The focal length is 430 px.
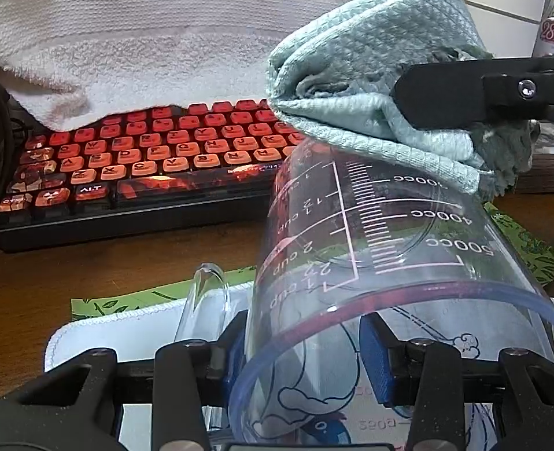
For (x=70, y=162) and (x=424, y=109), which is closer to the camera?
(x=424, y=109)

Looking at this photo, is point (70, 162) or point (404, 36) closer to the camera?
point (404, 36)

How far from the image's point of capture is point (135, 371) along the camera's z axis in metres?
0.090

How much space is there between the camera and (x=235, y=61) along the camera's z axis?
37.4 centimetres

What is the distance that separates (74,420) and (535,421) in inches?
3.18

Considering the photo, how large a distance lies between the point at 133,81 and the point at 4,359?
253mm

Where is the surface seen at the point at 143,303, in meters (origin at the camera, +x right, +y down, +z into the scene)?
(-0.071, 0.042, 0.222)

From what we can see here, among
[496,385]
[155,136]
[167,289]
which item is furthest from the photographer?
[155,136]

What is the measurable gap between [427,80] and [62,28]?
1.008 ft

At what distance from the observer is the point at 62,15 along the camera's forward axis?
29.7 centimetres

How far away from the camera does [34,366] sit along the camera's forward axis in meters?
0.185

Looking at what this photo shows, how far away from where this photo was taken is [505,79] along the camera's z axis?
0.107 metres

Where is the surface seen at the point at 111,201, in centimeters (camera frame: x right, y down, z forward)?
(-10.8, -1.5, 27.0)

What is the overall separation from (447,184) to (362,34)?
62 millimetres

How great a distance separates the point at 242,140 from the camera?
305 mm

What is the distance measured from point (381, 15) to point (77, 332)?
198mm

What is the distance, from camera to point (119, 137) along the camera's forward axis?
32.0 centimetres

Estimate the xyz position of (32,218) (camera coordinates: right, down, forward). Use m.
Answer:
(-0.162, -0.003, 0.255)

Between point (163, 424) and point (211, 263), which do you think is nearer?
point (163, 424)

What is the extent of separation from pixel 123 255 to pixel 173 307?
62 millimetres

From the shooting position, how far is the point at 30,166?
288mm

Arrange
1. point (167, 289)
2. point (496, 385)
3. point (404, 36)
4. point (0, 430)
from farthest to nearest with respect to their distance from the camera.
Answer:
point (167, 289)
point (404, 36)
point (496, 385)
point (0, 430)

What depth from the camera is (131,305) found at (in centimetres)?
22.1
